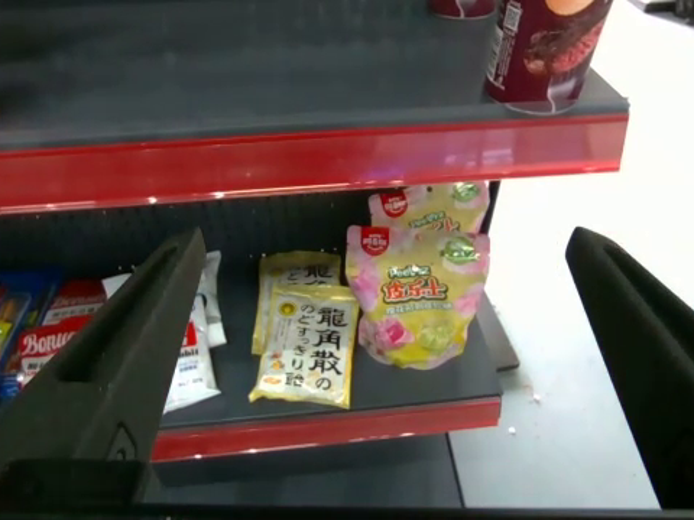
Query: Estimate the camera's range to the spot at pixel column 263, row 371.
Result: 651 mm
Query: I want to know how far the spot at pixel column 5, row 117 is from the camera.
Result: 331 mm
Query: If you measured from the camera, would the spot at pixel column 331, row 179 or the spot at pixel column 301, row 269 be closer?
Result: the spot at pixel column 331, row 179
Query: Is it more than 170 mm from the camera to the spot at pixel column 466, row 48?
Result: yes
